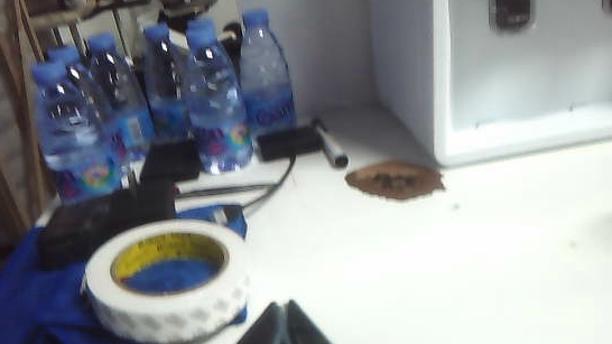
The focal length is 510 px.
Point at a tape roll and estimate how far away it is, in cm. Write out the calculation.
Pixel: (173, 314)
Edge pixels: (89, 295), (247, 269)
Apparent size = sqrt((247 - 89)^2 + (295 - 269)^2) = 160 px
Physical size ≈ 11.1 cm
Distance = focal length * physical size / apparent size = 510 * 11.1 / 160 = 35.4 cm
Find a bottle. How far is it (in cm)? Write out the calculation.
Pixel: (75, 146)
Edge pixels: (39, 142), (95, 119)
Apparent size = sqrt((95 - 39)^2 + (142 - 119)^2) = 61 px
Physical size ≈ 6.2 cm
Distance = focal length * physical size / apparent size = 510 * 6.2 / 61 = 51.8 cm
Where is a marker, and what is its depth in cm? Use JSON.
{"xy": [334, 154], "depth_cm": 58.3}
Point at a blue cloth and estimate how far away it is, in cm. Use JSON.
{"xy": [33, 336], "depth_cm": 37.5}
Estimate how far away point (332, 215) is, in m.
0.486
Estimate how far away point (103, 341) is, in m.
0.359
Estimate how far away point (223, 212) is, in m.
0.469
